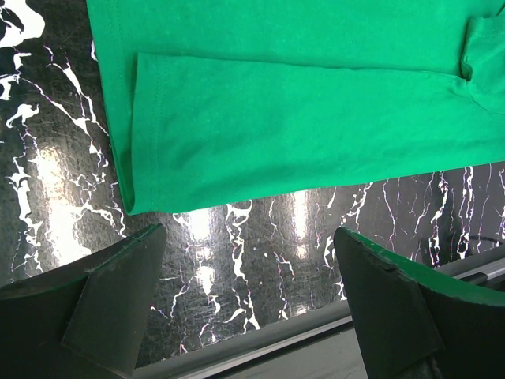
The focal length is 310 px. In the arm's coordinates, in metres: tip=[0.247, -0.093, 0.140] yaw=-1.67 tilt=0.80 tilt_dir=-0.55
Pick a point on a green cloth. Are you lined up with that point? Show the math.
Green cloth: pixel (239, 100)
Going straight down, the gripper lands at: (191, 193)
Offset right in the picture ≈ 0.044 m
Offset up in the picture ≈ 0.079 m
Picture right, in the arm's axes = (cos(yaw), sin(yaw)) = (cos(-1.67), sin(-1.67)) = (-0.099, -0.995)
Picture up, in the arm's axes = (-sin(yaw), cos(yaw)) = (0.995, -0.099)
Move = offset right × picture right + offset up × picture up = 0.044 × (-0.099, -0.995) + 0.079 × (0.995, -0.099) = (0.074, -0.052) m
Target = tip + move = (0.247, -0.093) + (0.074, -0.052) = (0.321, -0.145) m
Length of the move = √(0.074² + (-0.052)²) = 0.090 m
Lined up (within 0.02 m)? 0.090 ≥ 0.02, so no
